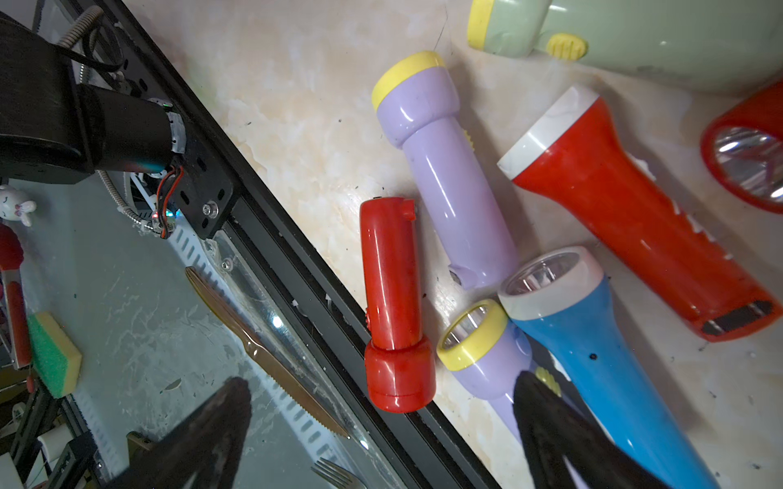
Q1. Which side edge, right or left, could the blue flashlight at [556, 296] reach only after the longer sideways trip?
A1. left

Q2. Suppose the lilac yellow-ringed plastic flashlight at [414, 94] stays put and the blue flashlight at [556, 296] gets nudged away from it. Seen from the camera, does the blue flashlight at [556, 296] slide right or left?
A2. right

